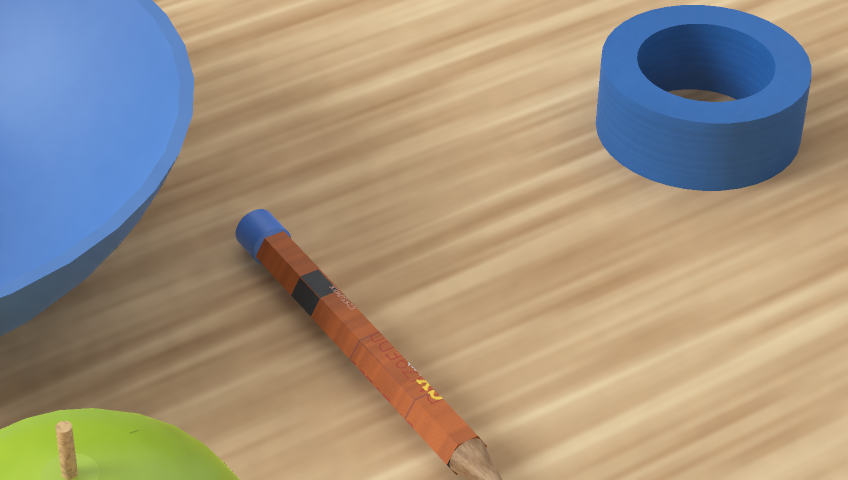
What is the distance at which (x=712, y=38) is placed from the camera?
0.492 meters

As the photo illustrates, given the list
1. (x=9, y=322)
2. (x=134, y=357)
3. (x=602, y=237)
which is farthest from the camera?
(x=602, y=237)

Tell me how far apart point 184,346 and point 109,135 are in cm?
5.5

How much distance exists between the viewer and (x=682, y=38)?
0.491 m

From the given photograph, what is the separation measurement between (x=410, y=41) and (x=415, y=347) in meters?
0.114

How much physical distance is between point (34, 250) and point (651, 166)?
0.140 metres

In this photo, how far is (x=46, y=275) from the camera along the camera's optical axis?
381 mm

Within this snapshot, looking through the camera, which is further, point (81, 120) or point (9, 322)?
point (81, 120)

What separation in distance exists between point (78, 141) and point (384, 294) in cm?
7.8

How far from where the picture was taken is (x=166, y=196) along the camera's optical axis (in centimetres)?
46.5

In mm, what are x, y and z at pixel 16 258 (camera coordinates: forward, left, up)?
(441, 87, -4)

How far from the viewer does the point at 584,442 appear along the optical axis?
407 millimetres

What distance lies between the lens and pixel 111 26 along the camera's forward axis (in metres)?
0.460

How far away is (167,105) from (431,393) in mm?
86

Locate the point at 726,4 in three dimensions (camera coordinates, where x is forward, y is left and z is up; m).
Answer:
(0.531, -0.078, 0.061)

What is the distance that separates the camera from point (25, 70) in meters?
0.473

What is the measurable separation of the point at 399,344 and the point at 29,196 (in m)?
0.093

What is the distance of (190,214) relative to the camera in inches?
18.13

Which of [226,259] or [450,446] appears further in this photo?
[226,259]

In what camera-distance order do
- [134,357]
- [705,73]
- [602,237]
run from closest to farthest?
1. [134,357]
2. [602,237]
3. [705,73]

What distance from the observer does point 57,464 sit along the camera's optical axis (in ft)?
1.047

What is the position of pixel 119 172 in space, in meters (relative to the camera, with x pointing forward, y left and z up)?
(0.442, 0.065, 0.014)
